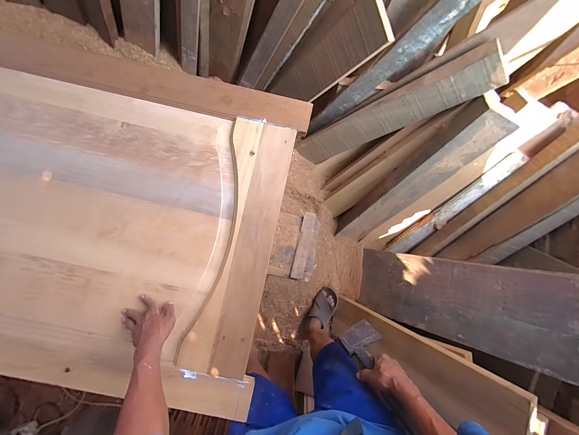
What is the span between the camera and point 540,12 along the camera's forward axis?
52.4cm

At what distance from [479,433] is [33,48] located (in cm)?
136.4

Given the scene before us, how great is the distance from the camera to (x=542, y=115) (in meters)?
0.697

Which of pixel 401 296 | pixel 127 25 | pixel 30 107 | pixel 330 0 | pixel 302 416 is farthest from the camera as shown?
pixel 401 296

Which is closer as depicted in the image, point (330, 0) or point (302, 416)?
point (302, 416)

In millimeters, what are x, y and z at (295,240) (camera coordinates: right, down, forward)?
(19, 69, 733)

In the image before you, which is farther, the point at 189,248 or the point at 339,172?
the point at 339,172

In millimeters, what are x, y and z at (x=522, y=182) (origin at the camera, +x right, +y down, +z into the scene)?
(732, -108, 778)

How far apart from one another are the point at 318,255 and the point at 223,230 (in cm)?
63.6

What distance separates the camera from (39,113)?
0.699 meters

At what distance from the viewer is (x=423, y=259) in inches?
38.49

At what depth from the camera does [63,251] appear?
2.282ft

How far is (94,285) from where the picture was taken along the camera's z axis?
2.207ft

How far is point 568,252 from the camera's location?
2.420ft

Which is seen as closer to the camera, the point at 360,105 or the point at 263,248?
the point at 263,248

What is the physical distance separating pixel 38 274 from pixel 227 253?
491mm

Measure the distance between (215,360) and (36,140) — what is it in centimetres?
78.0

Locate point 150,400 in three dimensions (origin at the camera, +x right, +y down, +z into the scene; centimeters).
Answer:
(-25.0, 32.9, 44.5)

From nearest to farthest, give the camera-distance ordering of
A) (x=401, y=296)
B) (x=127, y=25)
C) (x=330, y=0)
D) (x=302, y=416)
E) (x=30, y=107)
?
(x=302, y=416)
(x=330, y=0)
(x=30, y=107)
(x=127, y=25)
(x=401, y=296)

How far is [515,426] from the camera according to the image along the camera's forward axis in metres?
0.614

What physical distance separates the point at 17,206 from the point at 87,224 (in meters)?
0.186

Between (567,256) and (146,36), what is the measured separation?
1500 mm

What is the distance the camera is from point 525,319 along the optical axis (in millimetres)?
716
